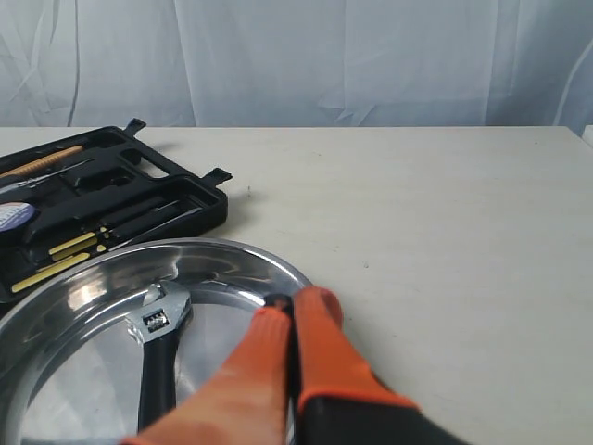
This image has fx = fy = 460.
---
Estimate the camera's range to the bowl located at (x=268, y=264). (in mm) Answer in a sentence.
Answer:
The bowl located at (x=268, y=264) appears at a camera distance of 367 millimetres.
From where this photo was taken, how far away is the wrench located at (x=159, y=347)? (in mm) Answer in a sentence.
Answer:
The wrench located at (x=159, y=347) is at a depth of 339 millimetres.
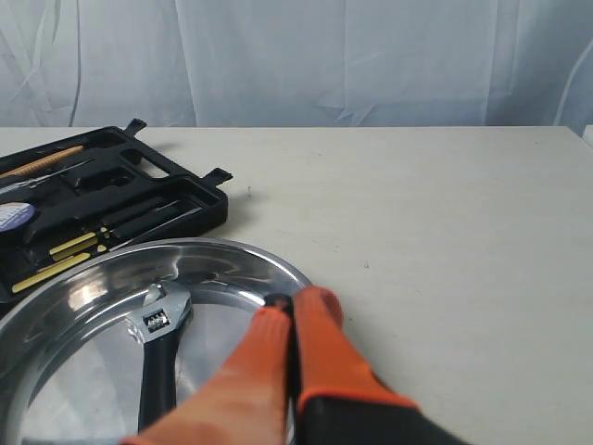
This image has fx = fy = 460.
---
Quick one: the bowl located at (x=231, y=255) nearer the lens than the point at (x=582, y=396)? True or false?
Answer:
false
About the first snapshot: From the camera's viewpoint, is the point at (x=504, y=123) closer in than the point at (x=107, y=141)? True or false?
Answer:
false
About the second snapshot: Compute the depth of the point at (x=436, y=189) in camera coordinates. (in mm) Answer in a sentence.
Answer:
The camera is separated from the point at (x=436, y=189) by 530 millimetres.
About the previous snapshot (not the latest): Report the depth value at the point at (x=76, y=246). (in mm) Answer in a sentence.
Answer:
Along the camera's viewing axis, the point at (x=76, y=246) is 428 millimetres out.
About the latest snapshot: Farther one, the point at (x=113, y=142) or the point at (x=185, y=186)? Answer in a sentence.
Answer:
Out of the point at (x=113, y=142) and the point at (x=185, y=186), the one further from the camera is the point at (x=113, y=142).
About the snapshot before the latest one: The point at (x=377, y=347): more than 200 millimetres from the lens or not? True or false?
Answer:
true
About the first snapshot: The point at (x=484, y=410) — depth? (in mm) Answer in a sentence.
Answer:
Looking through the camera, the point at (x=484, y=410) is about 296 millimetres away.
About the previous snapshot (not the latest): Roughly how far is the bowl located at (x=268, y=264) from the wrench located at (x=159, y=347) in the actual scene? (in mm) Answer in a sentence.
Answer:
From the bowl located at (x=268, y=264) to the wrench located at (x=159, y=347) it is 102 millimetres.
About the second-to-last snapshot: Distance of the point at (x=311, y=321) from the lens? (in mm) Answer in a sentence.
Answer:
In camera coordinates, the point at (x=311, y=321) has a depth of 97 millimetres.
